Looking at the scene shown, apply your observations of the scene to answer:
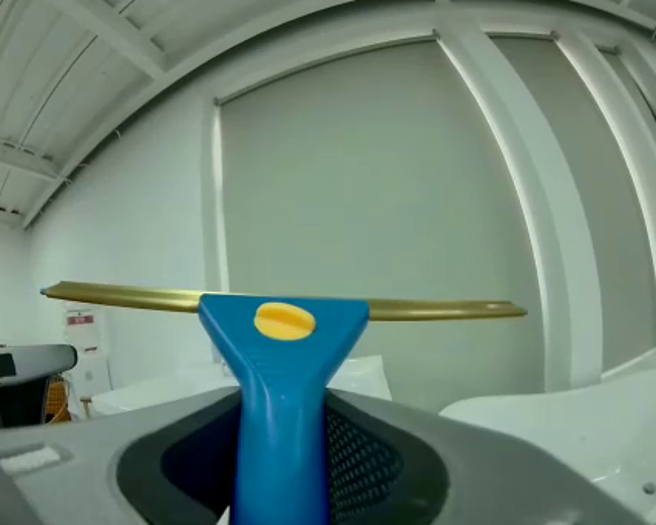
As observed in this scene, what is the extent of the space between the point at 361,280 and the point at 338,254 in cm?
16.1

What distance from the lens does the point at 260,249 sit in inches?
46.02

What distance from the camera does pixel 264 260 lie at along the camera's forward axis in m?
1.156

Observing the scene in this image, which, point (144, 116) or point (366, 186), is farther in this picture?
point (144, 116)

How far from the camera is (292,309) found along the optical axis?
0.116m

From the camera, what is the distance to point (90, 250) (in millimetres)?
1328

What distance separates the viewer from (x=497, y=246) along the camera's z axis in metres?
0.954

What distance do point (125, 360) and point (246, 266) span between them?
1.102 m

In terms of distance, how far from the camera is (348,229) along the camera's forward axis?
1092 millimetres

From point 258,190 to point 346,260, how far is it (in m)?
0.616

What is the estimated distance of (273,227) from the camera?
1.167 meters

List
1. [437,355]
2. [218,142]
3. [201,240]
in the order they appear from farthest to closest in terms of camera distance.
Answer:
[218,142] > [201,240] > [437,355]

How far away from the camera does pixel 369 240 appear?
106.7 centimetres

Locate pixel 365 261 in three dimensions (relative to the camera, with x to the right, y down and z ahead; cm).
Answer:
(16.8, -0.4, 105.8)

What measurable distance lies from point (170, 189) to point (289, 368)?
1.495m

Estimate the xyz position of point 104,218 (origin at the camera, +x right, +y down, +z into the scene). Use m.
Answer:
(-1.717, -0.379, 1.319)

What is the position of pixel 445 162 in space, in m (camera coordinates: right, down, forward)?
(0.566, -0.474, 1.042)

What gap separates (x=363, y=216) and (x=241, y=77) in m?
1.243

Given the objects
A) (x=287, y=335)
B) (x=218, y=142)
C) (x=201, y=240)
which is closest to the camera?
(x=287, y=335)

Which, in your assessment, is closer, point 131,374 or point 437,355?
point 437,355

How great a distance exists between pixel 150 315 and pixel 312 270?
993 millimetres

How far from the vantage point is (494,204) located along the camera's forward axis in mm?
976
